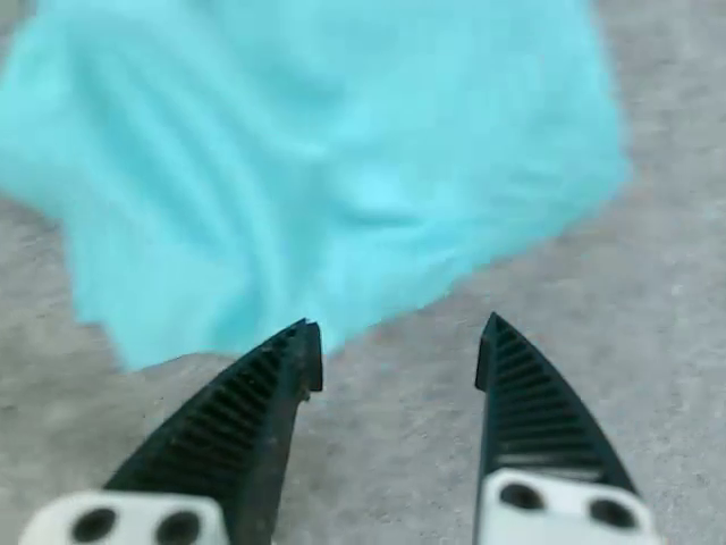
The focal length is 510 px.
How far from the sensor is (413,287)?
0.21m

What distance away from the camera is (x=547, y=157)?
0.20 m

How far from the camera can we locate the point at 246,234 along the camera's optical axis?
190mm

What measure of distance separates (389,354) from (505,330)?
0.356ft

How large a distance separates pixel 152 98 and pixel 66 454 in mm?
149

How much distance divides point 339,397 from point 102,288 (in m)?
0.11

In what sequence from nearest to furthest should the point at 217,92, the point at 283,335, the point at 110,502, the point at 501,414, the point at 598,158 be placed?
the point at 110,502
the point at 501,414
the point at 283,335
the point at 217,92
the point at 598,158

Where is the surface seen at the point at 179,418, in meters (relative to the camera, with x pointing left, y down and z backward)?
(0.032, 0.028, -0.094)

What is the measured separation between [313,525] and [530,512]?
21.3 centimetres

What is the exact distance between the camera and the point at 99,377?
0.20 meters

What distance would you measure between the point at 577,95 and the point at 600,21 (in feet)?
0.09

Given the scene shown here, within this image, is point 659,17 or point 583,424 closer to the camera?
point 583,424

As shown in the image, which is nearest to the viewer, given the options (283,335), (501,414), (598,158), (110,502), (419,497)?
(110,502)

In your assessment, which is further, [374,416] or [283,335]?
[374,416]

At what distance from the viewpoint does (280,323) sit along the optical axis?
8.21 inches

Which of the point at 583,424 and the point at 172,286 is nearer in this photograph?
the point at 583,424

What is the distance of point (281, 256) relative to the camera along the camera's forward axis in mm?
196

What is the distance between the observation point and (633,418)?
27.8 cm

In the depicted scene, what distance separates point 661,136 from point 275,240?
162mm

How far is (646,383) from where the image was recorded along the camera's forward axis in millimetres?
268

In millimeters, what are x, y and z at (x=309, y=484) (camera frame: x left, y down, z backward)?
(23, 104, -248)

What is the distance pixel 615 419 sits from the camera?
0.28 metres

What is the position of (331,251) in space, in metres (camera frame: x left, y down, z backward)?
(0.010, -0.006, -0.201)
